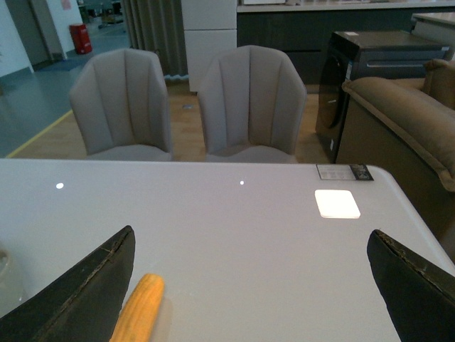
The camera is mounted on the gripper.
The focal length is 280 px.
> sideways move needed to align with the corn in cm? Tell me briefly.
It comes to 12.8 centimetres to the left.
> Compute the depth of the corn in camera coordinates. Answer in cm. Tell me briefly.
38.0 centimetres, roughly.
> up or down, tool frame, gripper line to the corn, how far
Answer in cm. Tell me briefly.
I'd say 28.1 centimetres down.
